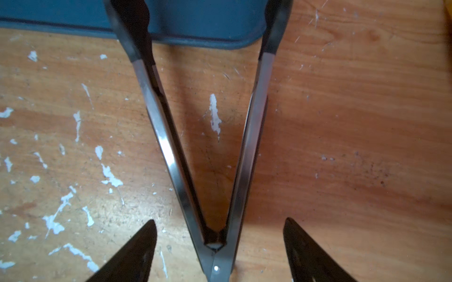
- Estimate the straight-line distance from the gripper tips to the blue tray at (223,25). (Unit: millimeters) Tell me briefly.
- 131 millimetres.
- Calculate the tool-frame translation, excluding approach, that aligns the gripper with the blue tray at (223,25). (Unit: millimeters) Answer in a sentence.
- Move 1 millimetre to the right and 105 millimetres up.
